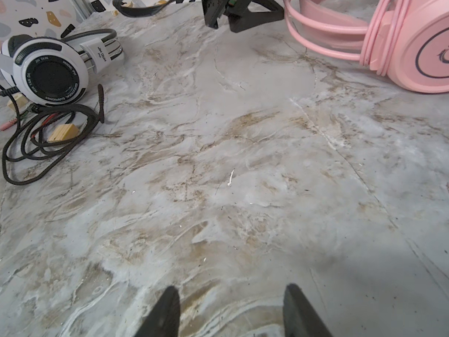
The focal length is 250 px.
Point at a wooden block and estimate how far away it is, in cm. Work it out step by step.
Position in the image: (65, 131)
Edge pixels: (51, 134), (78, 129)
Span in the image = √((78 - 51)² + (134 - 129)²) = 27 px
Physical span ≈ 3.8 cm
Depth = focal length × physical span / span in the image = 250 × 3.8 / 27 = 35.2 cm
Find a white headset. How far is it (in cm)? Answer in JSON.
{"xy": [43, 66], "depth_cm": 36.6}
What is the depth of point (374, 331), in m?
0.153
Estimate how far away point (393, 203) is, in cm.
19.5
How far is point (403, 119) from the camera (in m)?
0.237
